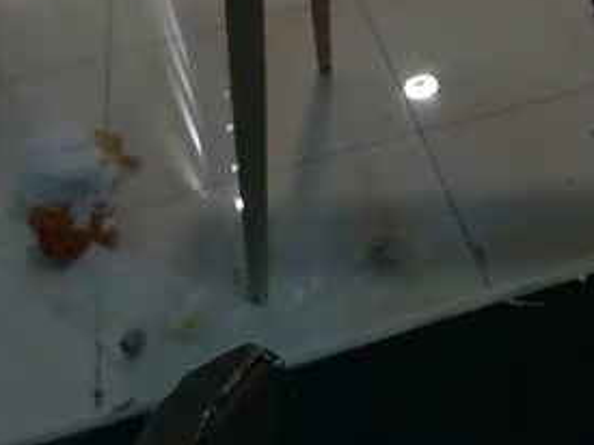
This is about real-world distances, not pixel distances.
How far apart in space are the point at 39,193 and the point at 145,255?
20.5cm

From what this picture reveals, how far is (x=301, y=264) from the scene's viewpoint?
1221 mm

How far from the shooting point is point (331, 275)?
1.193 metres

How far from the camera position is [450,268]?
1.146m

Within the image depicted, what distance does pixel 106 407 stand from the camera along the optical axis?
3.671 feet

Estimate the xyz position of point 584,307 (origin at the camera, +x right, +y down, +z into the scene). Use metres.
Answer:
(0.348, 0.104, 1.038)

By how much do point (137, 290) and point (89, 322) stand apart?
74 millimetres

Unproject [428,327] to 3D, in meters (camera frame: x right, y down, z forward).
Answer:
(0.162, 0.129, 1.078)

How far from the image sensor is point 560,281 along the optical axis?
42.42 inches

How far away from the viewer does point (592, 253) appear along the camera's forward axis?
1103 millimetres

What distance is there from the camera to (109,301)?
1.257 m

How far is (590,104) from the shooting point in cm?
132.8

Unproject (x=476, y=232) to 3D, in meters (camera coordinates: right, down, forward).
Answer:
(0.243, 0.013, 1.186)

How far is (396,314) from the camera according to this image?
3.645 feet

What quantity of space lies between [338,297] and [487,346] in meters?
0.219
